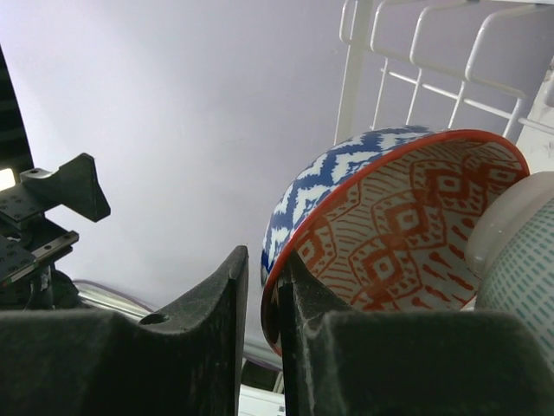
[request] my fingertips and the bowl at (x=379, y=217): how far apart (cm)?
[reply] 6.5 centimetres
